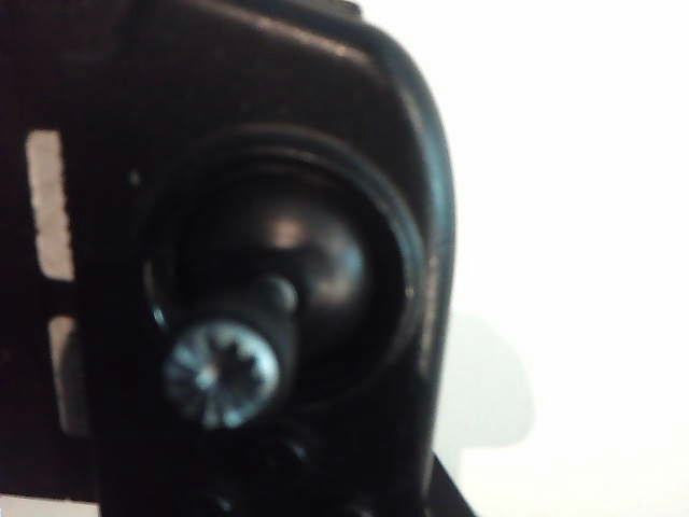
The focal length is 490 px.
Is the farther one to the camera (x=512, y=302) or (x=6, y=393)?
(x=512, y=302)

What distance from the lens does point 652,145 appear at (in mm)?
80

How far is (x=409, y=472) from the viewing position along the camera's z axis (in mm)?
63

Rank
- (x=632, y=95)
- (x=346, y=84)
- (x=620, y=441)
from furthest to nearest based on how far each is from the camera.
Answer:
(x=620, y=441) → (x=632, y=95) → (x=346, y=84)

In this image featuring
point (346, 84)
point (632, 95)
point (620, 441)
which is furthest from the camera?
point (620, 441)

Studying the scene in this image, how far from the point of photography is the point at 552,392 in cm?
10.1

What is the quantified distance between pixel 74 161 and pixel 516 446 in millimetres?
100

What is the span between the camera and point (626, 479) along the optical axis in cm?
10.9

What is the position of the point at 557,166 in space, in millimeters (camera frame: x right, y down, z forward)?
(35, -15, 83)

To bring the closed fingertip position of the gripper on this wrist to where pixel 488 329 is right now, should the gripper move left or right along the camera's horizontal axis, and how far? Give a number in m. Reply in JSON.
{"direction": "right", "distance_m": 0.036}

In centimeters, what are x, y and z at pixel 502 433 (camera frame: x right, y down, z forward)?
(3.3, 3.8, 10.6)

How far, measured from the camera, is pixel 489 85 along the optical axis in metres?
0.078

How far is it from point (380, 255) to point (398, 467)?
1.09 inches

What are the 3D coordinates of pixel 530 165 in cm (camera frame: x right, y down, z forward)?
(3.0, -1.5, 8.3)

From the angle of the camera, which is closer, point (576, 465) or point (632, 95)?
point (632, 95)

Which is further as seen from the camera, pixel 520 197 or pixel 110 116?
pixel 520 197

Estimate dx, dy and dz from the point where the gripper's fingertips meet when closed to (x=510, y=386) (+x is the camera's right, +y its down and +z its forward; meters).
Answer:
(0.042, -0.011, 0.005)

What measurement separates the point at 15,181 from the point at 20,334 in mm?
22

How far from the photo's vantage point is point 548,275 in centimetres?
9.1

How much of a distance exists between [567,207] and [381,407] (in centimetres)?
5.0

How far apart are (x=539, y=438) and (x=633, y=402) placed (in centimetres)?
2.0

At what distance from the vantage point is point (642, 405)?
0.331 ft

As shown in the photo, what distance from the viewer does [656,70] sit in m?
0.076

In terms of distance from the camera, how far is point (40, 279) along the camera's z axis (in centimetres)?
6.5

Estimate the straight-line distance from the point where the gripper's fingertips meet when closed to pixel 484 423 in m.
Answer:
0.039
